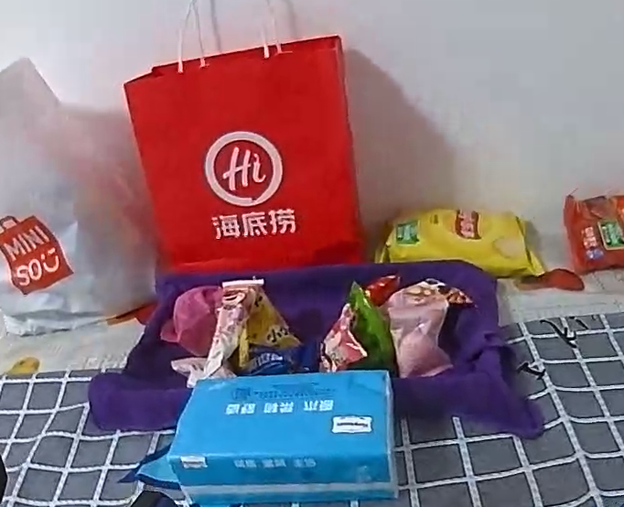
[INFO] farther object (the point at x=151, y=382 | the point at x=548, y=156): point at x=548, y=156
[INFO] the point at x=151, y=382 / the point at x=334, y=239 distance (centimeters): 25.1
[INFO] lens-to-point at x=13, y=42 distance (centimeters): 63.6
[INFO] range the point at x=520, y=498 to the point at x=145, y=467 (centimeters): 29.7
